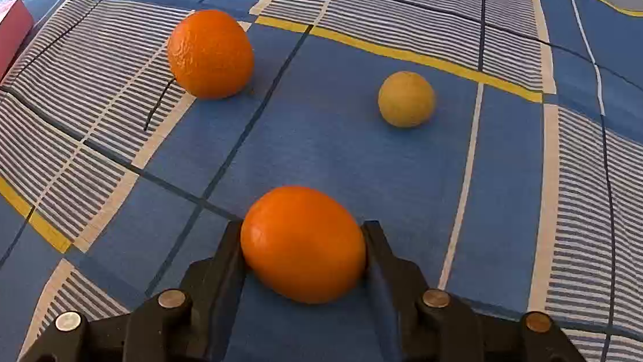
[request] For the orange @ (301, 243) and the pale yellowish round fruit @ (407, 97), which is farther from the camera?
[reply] pale yellowish round fruit
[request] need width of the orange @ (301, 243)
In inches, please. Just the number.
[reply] 1.5
